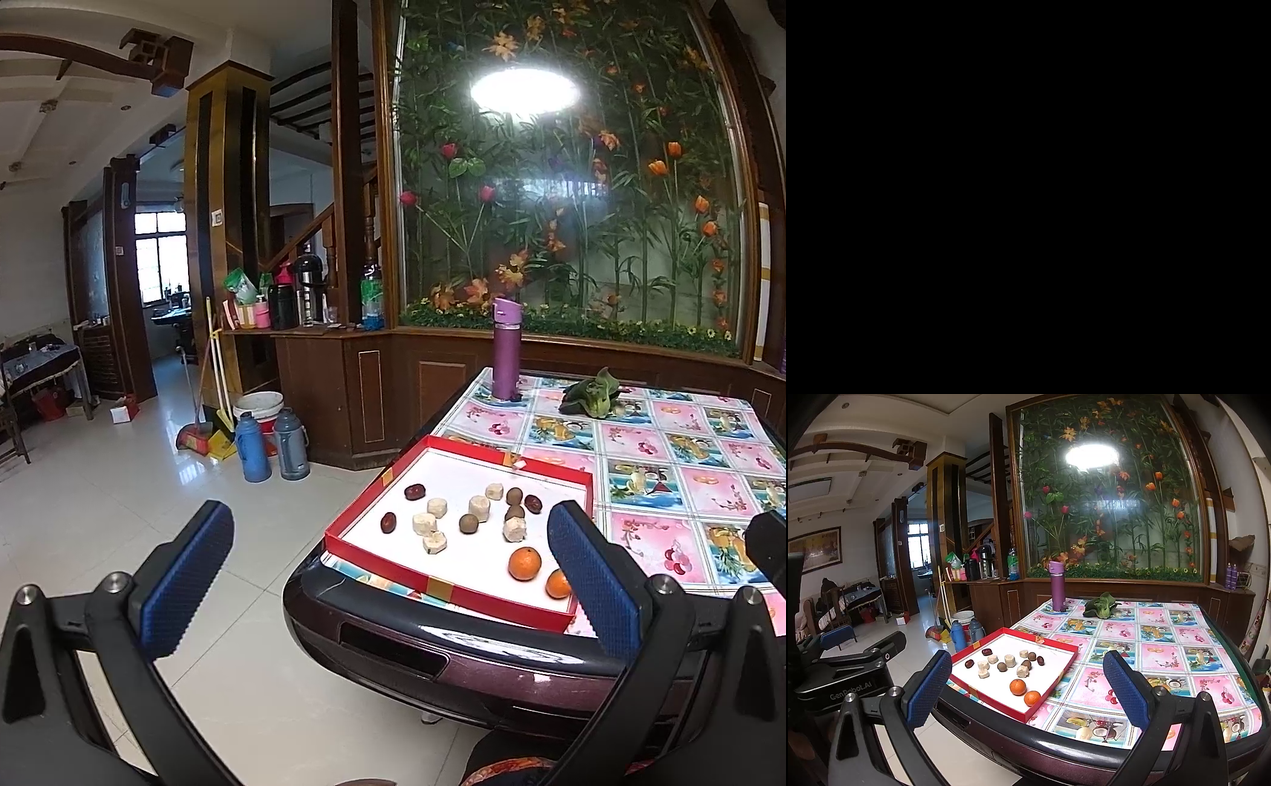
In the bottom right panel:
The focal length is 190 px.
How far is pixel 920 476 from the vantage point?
7.291ft

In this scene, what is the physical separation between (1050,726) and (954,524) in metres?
2.433

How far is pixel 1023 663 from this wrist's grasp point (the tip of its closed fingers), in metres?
0.312

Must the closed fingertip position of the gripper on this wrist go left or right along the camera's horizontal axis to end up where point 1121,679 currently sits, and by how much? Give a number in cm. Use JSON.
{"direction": "right", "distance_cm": 5.1}

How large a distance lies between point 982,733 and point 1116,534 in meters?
1.606

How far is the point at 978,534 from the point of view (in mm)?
5697

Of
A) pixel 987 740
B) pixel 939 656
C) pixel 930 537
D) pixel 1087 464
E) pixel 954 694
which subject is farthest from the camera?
pixel 930 537

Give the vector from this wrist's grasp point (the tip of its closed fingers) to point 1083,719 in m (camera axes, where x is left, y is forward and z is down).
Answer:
(-0.098, 0.133, 0.175)

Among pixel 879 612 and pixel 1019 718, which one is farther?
pixel 879 612

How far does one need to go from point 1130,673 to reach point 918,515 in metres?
6.134

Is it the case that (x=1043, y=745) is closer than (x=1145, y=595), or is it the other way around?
(x=1043, y=745)

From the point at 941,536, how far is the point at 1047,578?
1443 mm

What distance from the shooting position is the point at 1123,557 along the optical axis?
4.646 ft

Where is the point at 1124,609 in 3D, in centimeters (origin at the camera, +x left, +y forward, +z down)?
(-42.3, 72.8, 5.1)

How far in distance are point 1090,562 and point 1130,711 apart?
1613 millimetres

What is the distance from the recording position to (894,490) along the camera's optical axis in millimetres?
2566

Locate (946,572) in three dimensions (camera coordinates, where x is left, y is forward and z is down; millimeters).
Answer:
(975, 2100, -314)

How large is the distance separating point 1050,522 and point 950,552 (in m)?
1.291

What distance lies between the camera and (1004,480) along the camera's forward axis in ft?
5.698

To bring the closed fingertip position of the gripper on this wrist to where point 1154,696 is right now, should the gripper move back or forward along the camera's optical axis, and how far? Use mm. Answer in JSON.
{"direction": "back", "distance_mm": 67}

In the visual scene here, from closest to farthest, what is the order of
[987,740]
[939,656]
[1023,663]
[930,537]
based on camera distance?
1. [939,656]
2. [987,740]
3. [1023,663]
4. [930,537]

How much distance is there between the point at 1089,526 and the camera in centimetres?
145.6

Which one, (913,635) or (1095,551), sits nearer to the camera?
(1095,551)

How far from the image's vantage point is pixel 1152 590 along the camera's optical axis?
1.269 m

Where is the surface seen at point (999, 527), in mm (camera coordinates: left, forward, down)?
(286, 1765, -713)

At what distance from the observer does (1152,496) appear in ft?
3.706

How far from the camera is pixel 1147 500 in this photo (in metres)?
1.166
